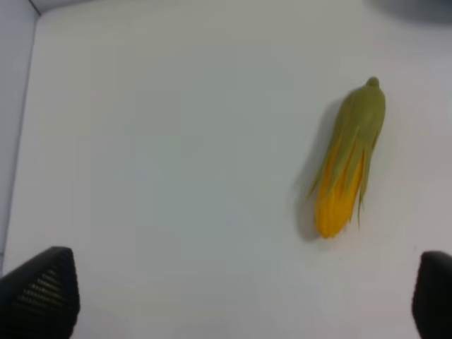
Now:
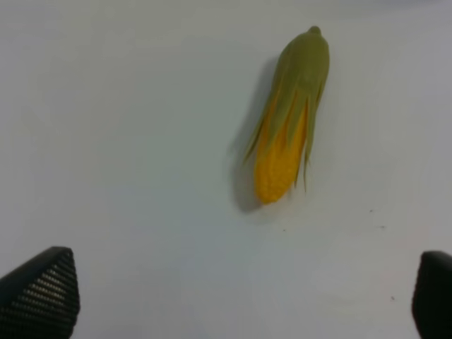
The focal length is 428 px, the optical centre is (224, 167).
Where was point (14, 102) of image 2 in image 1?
[113, 135]
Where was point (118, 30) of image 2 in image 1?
[197, 71]
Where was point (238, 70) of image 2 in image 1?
[302, 111]
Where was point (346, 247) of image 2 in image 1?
[393, 279]
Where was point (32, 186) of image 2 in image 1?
[131, 209]
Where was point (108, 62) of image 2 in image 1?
[189, 101]
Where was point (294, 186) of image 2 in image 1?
[349, 222]
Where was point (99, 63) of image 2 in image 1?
[182, 102]
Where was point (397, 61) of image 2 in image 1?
[449, 106]
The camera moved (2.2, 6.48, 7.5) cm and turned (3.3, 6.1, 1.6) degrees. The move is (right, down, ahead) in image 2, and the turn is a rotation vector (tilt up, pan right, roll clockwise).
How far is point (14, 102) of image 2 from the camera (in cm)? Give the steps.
In image 1: (113, 135)
Lens distortion: small
Without the rotation = (113, 135) rotated by (-3.3, -6.1, -1.6) degrees = (63, 163)
Disparity in y = 163 − 102 = 61 px
Pixels from centre = 163 − 167 = -4 px
Depth = (focal length × move down − pixels from centre × move ahead) / disparity = (428 × 6.48 − (-4) × 7.5) / 61 = (2773.44 − (-30)) / 61 = 2803.44 / 61 = 46.0 cm
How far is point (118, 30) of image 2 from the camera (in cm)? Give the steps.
In image 1: (197, 71)
Lens distortion: small
Without the rotation = (197, 71) rotated by (-3.3, -6.1, -1.6) degrees = (149, 97)
Disparity in y = 97 − 30 = 67 px
Pixels from centre = 97 − 167 = -70 px
Depth = (focal length × move down − pixels from centre × move ahead) / disparity = (428 × 6.48 − (-70) × 7.5) / 67 = (2773.44 − (-525)) / 67 = 3298.44 / 67 = 49.2 cm
